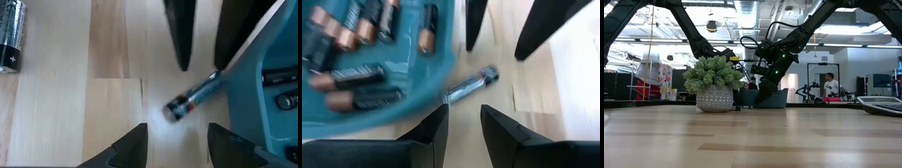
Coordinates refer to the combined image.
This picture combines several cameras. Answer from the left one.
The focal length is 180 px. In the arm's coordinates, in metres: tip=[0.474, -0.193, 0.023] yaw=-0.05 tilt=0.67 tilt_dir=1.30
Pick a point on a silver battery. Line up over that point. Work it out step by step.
Silver battery: at (193, 99)
Spot straight below the gripper: (170, 135)
Error right in the picture ≈ 0.014 m
Error up in the picture ≈ 0.024 m
Picture right, in the arm's axes = (cos(yaw), sin(yaw)) = (cos(-0.05), sin(-0.05)) = (0.999, -0.050)
Picture up, in the arm's axes = (-sin(yaw), cos(yaw)) = (0.050, 0.999)
Move = error right × picture right + error up × picture up = 0.014 × (0.999, -0.050) + 0.024 × (0.050, 0.999) = (0.015, 0.023) m
Goal = tip + move = (0.474, -0.193) + (0.015, 0.023) = (0.489, -0.170) m
Distance to move = √(0.015² + 0.023²) = 0.027 m
Lined up already (within 0.02 m)? 0.027 ≥ 0.02, so no
